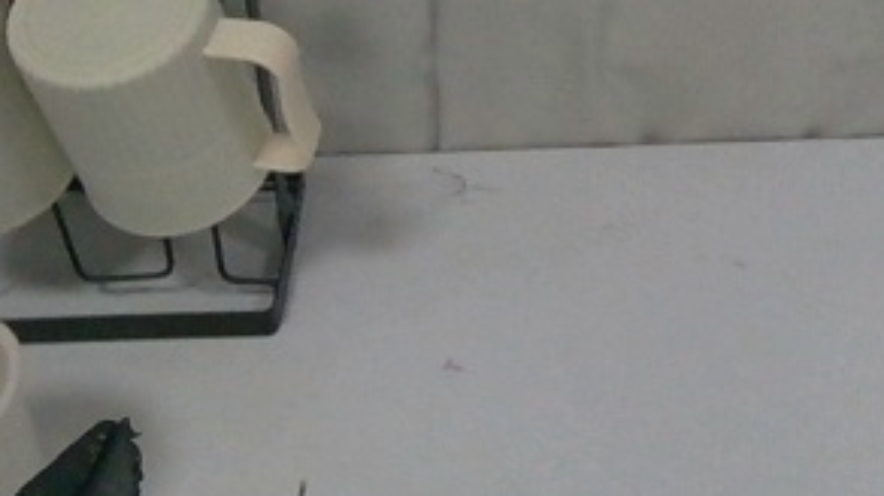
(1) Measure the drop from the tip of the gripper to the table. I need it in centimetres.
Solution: 26.2
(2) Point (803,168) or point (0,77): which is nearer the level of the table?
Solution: point (803,168)
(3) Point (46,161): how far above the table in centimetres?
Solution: 9.5
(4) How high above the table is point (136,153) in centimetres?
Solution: 10.7
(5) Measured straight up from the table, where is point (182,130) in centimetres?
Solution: 11.4
